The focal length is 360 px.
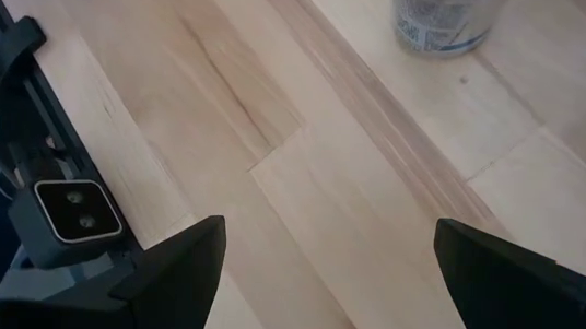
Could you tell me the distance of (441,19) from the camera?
0.481 ft

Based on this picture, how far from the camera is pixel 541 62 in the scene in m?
0.174

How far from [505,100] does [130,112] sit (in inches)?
9.10

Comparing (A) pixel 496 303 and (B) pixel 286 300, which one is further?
(B) pixel 286 300

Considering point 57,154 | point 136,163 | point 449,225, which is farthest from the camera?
point 57,154

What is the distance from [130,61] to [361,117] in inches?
6.57

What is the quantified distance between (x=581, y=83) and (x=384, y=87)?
0.093 metres

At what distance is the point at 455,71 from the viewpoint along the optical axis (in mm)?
186

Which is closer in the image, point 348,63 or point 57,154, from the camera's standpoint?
point 348,63

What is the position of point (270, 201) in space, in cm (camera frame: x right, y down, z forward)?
(-1.3, 2.2, 21.1)

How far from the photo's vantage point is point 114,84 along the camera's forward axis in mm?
253

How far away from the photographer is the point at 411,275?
185 mm

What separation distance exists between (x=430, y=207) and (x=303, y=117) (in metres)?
0.086

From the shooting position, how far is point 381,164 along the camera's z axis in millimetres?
194

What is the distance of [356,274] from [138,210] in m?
0.149

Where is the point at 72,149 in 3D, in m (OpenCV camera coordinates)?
(-0.161, -0.011, 0.260)

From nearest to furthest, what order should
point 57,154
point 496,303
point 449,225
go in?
point 496,303, point 449,225, point 57,154

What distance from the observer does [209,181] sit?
22.4 cm

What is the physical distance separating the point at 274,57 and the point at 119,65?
0.385 ft

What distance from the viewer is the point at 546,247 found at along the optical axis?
16.8cm

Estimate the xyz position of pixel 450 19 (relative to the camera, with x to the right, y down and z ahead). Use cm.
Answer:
(6.6, -6.0, 14.6)

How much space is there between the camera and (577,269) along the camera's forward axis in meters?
0.163

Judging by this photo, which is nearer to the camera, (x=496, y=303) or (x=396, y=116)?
(x=496, y=303)
